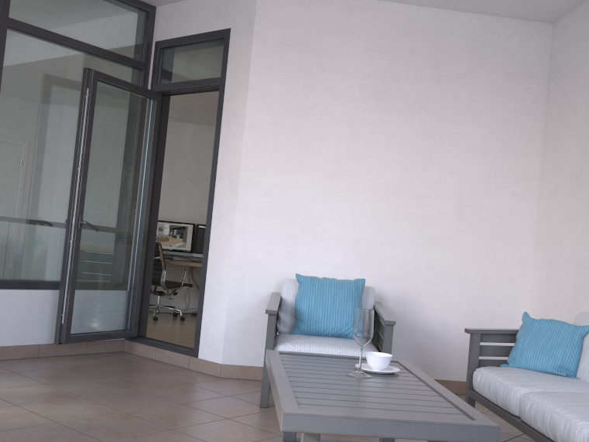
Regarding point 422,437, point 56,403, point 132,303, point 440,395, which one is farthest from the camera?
point 132,303

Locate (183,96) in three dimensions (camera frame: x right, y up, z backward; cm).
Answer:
(-128, 144, -799)

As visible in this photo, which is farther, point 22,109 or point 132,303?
point 132,303

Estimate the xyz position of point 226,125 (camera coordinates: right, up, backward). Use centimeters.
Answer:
(-51, 71, -517)

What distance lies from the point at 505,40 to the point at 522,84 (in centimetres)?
36

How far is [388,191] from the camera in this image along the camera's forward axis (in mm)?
5119

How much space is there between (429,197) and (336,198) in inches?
28.1

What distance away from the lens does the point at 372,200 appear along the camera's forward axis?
16.7ft

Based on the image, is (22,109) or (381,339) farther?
(22,109)

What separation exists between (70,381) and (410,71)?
324 centimetres

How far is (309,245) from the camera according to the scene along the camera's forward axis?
5057 millimetres

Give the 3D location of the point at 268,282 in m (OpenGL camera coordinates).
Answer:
(-0.19, -0.45, -5.03)

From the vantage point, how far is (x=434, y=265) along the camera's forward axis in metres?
5.13

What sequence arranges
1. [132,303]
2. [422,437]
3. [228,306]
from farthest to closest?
[132,303] > [228,306] > [422,437]

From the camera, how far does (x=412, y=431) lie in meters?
2.17

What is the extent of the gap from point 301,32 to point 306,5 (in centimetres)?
21

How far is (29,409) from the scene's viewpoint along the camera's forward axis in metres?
3.72

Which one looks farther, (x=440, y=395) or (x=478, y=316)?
(x=478, y=316)

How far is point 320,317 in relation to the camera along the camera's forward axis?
4.54 m

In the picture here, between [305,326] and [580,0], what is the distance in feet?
9.76

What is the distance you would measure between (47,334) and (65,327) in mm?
292

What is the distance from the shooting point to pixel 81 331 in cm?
519

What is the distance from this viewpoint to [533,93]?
5230 mm
